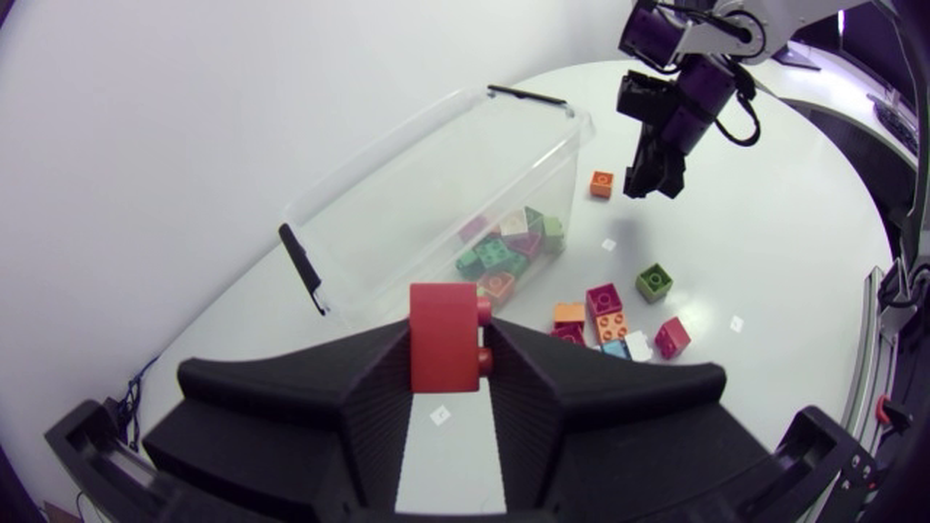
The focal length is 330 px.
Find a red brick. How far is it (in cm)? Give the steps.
Location: (443, 334)
Endpoints: (449, 281), (451, 392)
Size in pixels = √((451 - 449)² + (392 - 281)²) = 111 px
Real size ≈ 3.4 cm
Depth = focal length · real size / size in pixels = 330 · 3.4 / 111 = 10.1 cm
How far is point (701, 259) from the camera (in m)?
0.322
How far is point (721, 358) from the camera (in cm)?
24.0
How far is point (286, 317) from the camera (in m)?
0.450
